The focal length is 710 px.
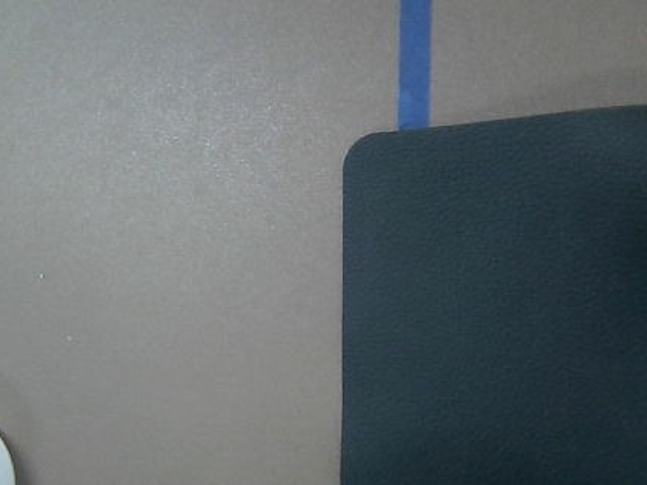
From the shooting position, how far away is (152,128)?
9.89 inches

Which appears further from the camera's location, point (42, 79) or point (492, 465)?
point (42, 79)

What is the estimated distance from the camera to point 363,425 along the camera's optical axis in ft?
0.700

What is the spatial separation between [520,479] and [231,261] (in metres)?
0.113

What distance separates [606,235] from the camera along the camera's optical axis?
19.1 centimetres

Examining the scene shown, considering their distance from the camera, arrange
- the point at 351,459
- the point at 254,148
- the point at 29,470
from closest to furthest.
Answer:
the point at 351,459 < the point at 254,148 < the point at 29,470

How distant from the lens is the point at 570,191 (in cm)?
19.5

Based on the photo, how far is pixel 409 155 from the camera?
213 millimetres

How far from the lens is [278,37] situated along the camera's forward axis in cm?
23.5

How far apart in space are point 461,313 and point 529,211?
0.112ft

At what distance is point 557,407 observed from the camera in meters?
0.192

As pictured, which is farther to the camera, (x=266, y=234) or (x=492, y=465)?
(x=266, y=234)

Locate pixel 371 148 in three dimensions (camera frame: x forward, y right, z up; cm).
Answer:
(21.9, 1.4, 2.9)

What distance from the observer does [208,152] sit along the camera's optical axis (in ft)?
0.796

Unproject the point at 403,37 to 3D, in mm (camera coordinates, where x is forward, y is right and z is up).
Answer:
(219, 24, 62)

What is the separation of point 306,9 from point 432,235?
0.085m

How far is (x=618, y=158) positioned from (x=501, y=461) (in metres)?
0.088

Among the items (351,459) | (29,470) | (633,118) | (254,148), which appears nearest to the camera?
(633,118)

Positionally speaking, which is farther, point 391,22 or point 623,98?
point 391,22

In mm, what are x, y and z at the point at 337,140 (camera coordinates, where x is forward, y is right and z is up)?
(226, 4, 32)

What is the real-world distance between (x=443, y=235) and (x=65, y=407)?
6.04 inches

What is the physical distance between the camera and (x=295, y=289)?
0.750 ft

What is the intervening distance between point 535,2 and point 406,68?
0.131 feet
